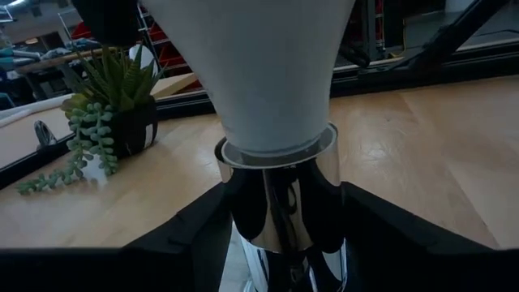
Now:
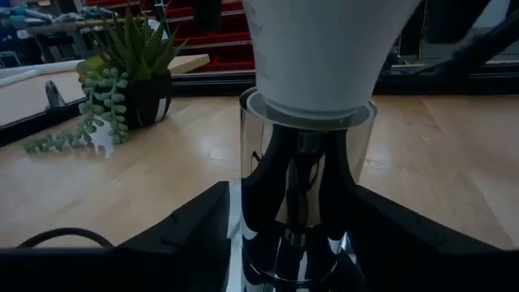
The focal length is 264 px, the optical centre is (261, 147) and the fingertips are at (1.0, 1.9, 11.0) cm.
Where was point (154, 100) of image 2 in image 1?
[141, 127]
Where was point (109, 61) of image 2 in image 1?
[91, 96]
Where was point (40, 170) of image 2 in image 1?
[36, 210]
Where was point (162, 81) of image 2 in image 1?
[145, 108]
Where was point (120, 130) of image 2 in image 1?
[109, 161]
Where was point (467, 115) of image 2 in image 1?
[444, 104]
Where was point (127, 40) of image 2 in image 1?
[107, 74]
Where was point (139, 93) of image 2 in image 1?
[125, 123]
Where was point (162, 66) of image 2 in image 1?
[145, 94]
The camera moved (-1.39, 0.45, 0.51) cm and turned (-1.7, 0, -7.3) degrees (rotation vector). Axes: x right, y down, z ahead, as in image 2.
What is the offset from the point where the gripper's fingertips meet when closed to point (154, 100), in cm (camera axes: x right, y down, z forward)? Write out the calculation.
Same point in image 1: (141, 127)
Lens distortion: small
Corrected for the turn = (141, 127) rotated by (1.7, 0, 7.3) degrees = (145, 104)
Shift in x = 145 - 154 = -9 px, too small to triangulate
Estimated depth ~ 30.6 cm
Right of the camera ~ -12.5 cm
Down from the camera ~ -5.6 cm
From the fingertips = (right, down, depth) - fingertips = (-12.5, -5.6, 30.6) - (1.0, 1.9, 11.0) = (-13.5, -7.5, 19.6) cm
Would the fingertips close on that exact spot? no
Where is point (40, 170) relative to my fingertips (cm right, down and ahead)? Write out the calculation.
Same point in image 1: (36, 210)
Lens distortion: small
Corrected for the turn = (36, 210) rotated by (1.7, 0, 7.3) degrees = (31, 173)
Shift in x = 31 - 40 = -9 px, too small to triangulate
Estimated depth ~ 24.5 cm
Right of the camera ~ -20.8 cm
Down from the camera ~ 2.2 cm
From the fingertips = (right, down, depth) - fingertips = (-20.8, 2.2, 24.5) - (1.0, 1.9, 11.0) = (-21.8, 0.3, 13.5) cm
Would the fingertips close on that exact spot? no
